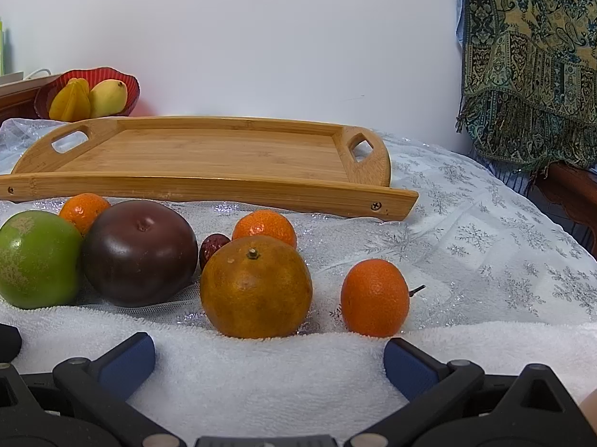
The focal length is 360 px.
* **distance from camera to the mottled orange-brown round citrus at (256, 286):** 151mm
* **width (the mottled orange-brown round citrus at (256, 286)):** 52mm
